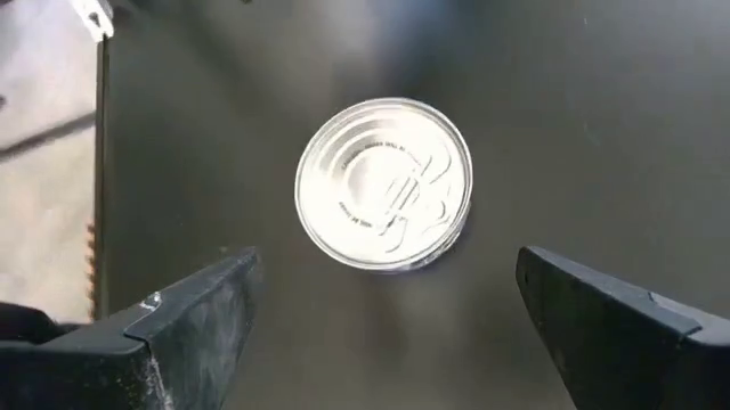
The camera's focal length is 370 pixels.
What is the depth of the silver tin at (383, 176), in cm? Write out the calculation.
Physical size ≈ 8.9 cm
Opposite edges: (383, 99), (383, 270)
Apparent size = 270 - 99 = 171 px
Depth = focal length · physical size / apparent size = 370 · 8.9 / 171 = 19.3 cm
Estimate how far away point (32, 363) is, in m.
0.040
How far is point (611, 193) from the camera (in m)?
0.179
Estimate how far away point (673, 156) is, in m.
0.176
